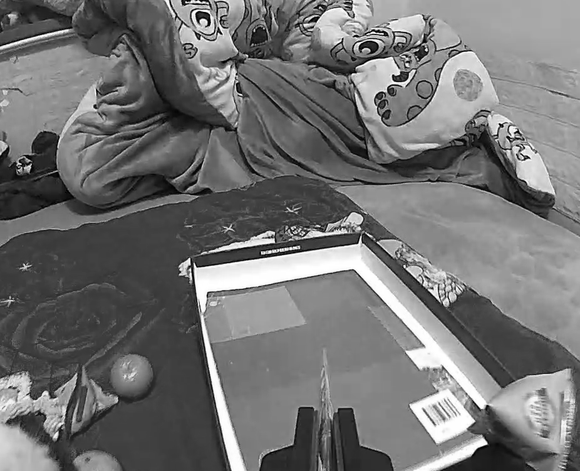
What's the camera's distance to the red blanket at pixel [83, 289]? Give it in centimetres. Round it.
44 cm
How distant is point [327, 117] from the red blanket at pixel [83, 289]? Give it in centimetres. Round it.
65 cm
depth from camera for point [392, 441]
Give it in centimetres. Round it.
23 cm
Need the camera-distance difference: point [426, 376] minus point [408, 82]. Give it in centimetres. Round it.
-53 cm
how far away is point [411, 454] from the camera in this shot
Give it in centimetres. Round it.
22 cm
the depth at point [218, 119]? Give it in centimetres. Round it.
81 cm
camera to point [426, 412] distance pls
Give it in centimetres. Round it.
25 cm
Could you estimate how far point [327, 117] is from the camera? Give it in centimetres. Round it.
87 cm
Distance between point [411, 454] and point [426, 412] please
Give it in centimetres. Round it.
4 cm
